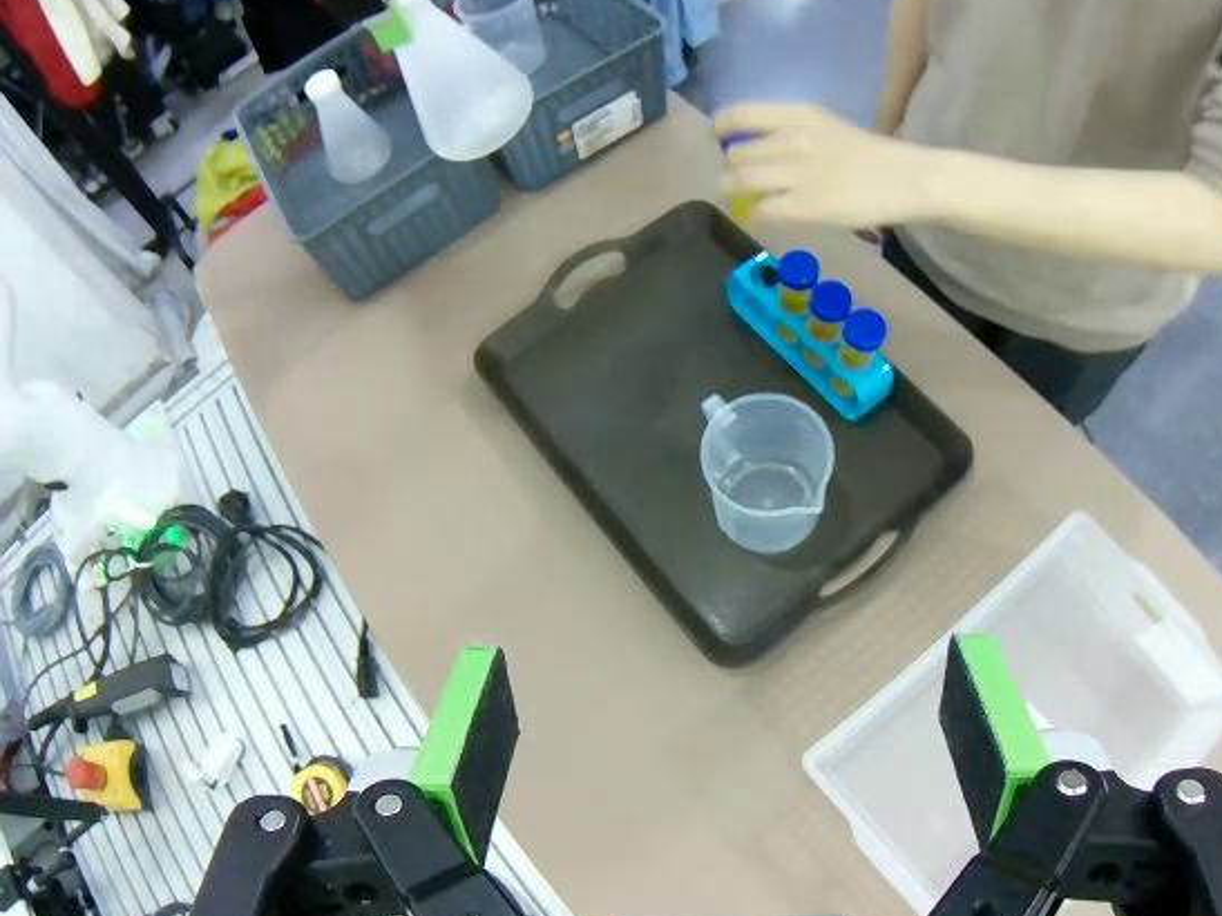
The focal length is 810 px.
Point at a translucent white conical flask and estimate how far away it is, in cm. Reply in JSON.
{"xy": [354, 144], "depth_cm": 84.5}
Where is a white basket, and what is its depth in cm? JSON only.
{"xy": [1113, 664], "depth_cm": 59.9}
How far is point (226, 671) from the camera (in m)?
0.781
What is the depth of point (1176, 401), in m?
1.683
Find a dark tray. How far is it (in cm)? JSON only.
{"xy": [608, 363], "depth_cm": 75.3}
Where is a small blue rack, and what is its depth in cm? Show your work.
Location: (856, 392)
Edge pixels: (738, 266), (881, 404)
Apparent span = √((881 - 738)² + (404 - 266)²) = 199 px
Real span ≈ 17.8 cm
Distance = focal length · real span / apparent span = 810 · 17.8 / 199 = 72.5 cm
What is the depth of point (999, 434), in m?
0.699
